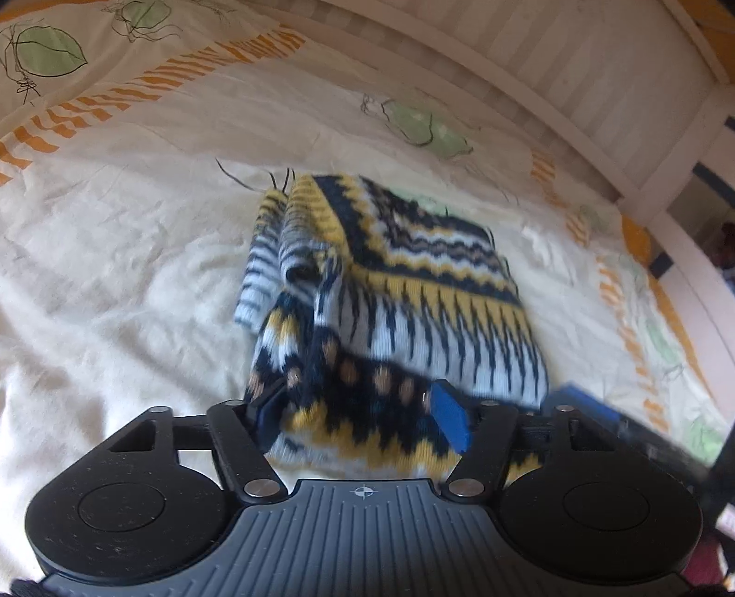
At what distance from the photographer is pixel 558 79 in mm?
748

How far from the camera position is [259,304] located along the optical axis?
17.9cm

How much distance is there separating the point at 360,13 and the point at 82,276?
1.031 m

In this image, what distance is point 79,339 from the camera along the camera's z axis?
130 millimetres

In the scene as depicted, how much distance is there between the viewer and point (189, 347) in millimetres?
161

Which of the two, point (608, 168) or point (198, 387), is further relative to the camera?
point (608, 168)

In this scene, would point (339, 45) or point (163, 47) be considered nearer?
point (163, 47)

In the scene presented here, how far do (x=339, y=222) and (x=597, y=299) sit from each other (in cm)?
45.7

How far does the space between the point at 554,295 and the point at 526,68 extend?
2.585 ft

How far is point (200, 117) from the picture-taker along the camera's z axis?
0.321 meters

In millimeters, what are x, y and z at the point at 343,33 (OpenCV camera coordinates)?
(-66, -790, 803)

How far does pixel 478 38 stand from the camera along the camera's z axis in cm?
74.1

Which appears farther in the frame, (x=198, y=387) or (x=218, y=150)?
(x=218, y=150)

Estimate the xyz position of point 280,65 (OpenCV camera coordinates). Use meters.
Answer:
(-0.171, -0.467, 0.559)

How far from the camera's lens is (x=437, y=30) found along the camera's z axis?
757 mm

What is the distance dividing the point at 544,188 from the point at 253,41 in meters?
0.787

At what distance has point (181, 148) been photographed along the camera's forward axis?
0.265 metres
